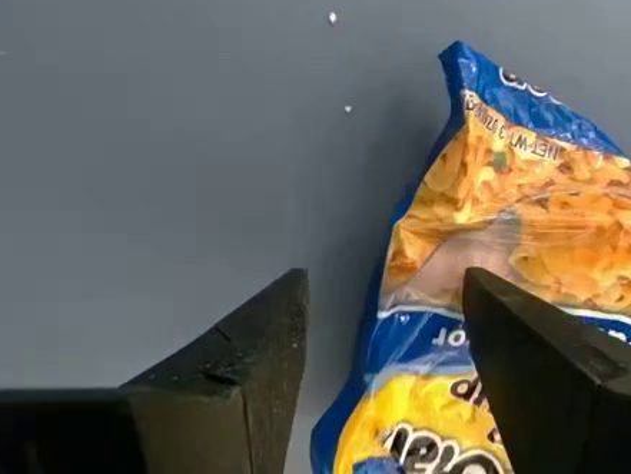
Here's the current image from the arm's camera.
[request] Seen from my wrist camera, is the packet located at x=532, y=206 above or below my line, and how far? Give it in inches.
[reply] up: 0.8 in
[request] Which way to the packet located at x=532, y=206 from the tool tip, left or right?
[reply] right
